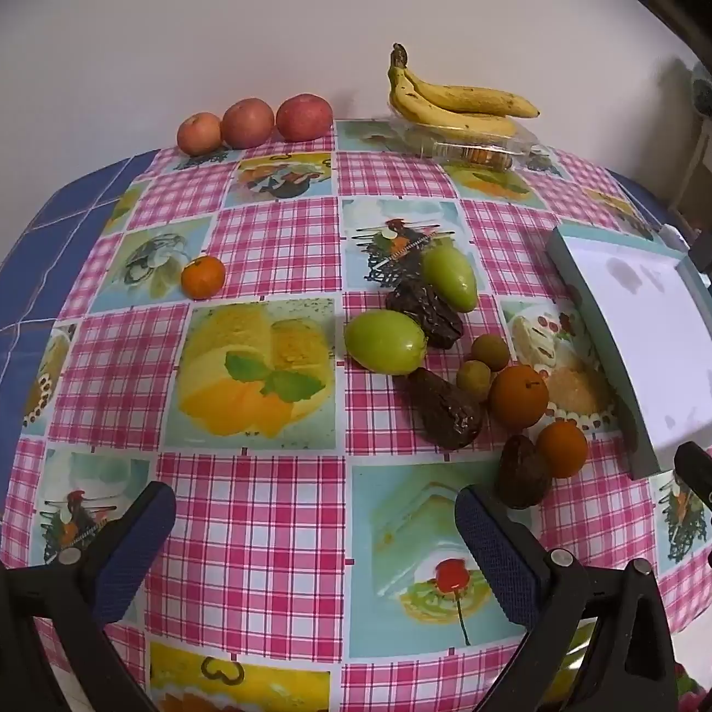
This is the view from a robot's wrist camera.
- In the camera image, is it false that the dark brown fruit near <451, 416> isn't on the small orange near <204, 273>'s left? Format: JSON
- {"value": "no"}
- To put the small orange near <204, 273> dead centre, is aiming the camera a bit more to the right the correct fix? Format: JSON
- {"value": "no"}
